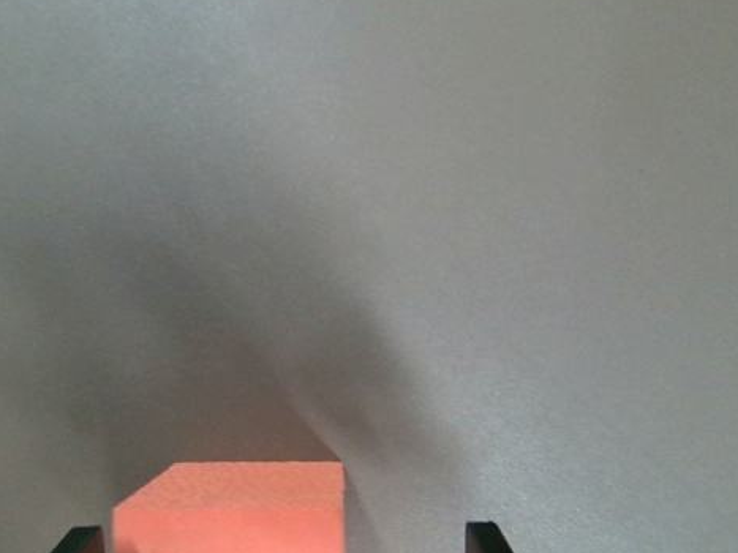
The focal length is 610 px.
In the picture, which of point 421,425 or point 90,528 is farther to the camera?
point 421,425

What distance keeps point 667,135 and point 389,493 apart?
0.527 ft

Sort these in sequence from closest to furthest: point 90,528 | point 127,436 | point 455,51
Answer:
1. point 90,528
2. point 127,436
3. point 455,51

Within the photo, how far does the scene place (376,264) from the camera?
218 mm

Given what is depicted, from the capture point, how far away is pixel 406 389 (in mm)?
213

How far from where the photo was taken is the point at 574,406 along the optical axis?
8.46 inches

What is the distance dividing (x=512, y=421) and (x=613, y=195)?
0.088 metres

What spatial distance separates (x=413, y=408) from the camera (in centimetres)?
21.2

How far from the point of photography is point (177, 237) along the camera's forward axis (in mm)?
216

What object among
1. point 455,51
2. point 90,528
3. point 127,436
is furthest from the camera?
point 455,51

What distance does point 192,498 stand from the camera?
0.539 ft

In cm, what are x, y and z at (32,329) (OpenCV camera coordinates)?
(-12.1, 1.9, 21.0)

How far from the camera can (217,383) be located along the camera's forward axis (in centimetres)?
21.1

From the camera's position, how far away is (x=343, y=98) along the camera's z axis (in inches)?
8.83

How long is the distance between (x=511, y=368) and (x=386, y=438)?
50 millimetres

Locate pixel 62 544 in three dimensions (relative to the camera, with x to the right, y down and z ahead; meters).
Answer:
(-0.069, 0.060, 0.129)

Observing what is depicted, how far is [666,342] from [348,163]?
0.128 metres

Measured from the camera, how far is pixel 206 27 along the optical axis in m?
0.225

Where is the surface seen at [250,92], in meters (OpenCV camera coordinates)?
(-0.043, -0.067, 0.223)

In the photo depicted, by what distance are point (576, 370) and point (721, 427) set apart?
0.054 metres

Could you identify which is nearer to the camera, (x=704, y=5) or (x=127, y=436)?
(x=127, y=436)

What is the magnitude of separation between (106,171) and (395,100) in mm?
108

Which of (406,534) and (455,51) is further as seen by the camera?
(455,51)
